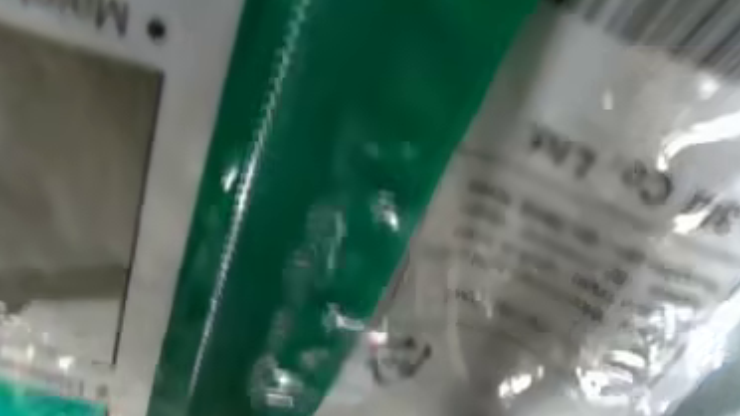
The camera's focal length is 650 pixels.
Input: How far away from the viewer does pixel column 587, row 138 sit?
Output: 0.072 metres.
Input: depth of pixel column 154, row 144
Output: 0.083 metres.
Input: Under 0.1 metres from the camera, pixel column 524, row 120?
Output: Yes.
Input: How far does pixel column 524, row 120 sit from pixel column 154, row 144?
Output: 0.046 metres.
